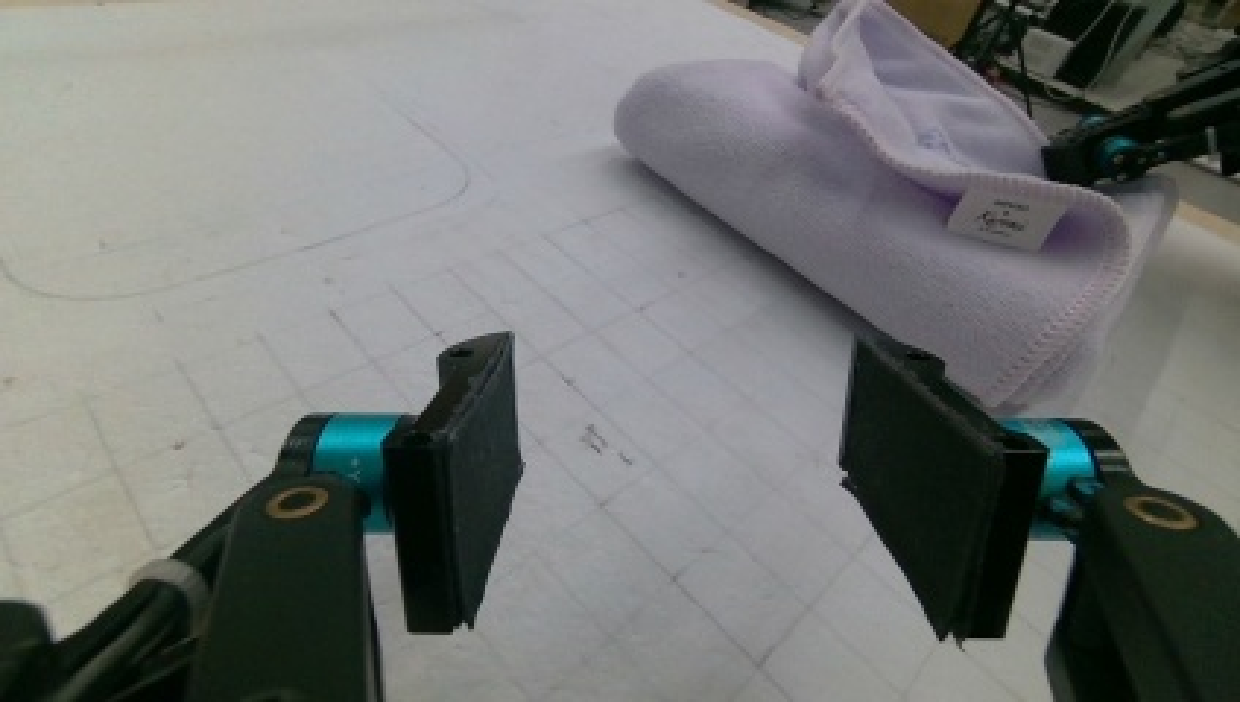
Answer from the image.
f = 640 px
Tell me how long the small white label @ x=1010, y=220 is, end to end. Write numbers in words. three centimetres
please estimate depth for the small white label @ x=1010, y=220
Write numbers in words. nineteen centimetres
